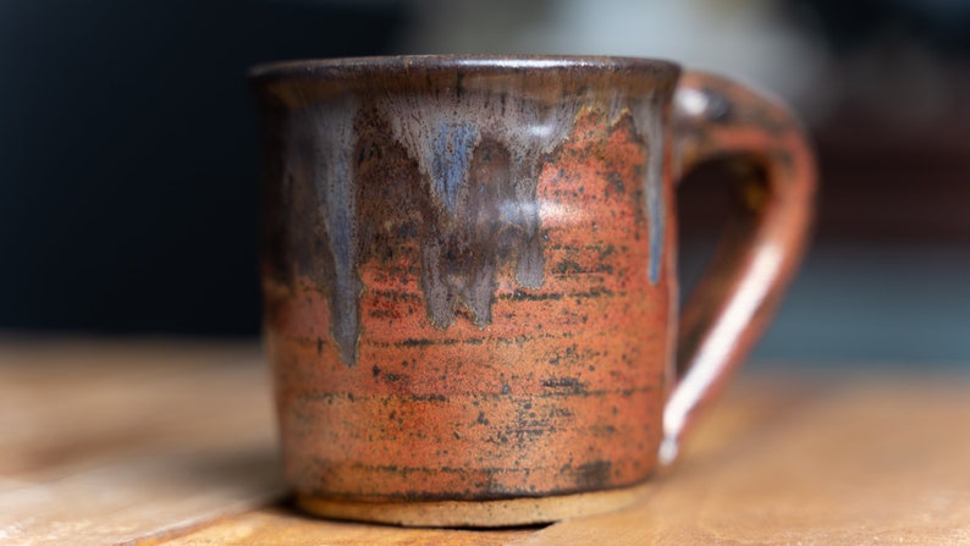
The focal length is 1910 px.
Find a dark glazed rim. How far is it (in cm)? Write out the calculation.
Position in the image: (451, 62)
Endpoints: (249, 70), (674, 62)
Size in the image = √((674 − 249)² + (70 − 62)²) = 425 px
Physical size ≈ 8.3 cm
Distance from the camera = focal length × physical size ÷ size in the image = 1910 × 8.3 ÷ 425 = 37.3 cm
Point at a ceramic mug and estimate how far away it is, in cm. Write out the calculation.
Position in the image: (506, 276)
Endpoints: (271, 364), (809, 159)
Size in the image = √((809 − 271)² + (364 − 159)²) = 576 px
Physical size ≈ 11.5 cm
Distance from the camera = focal length × physical size ÷ size in the image = 1910 × 11.5 ÷ 576 = 38.1 cm
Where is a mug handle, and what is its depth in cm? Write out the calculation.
Position in the image: (744, 237)
Endpoints: (671, 461), (755, 94)
Size in the image = √((755 − 671)² + (461 − 94)²) = 376 px
Physical size ≈ 8.8 cm
Distance from the camera = focal length × physical size ÷ size in the image = 1910 × 8.8 ÷ 376 = 44.7 cm
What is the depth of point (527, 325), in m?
0.379
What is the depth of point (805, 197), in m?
0.453
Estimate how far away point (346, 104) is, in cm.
38.0
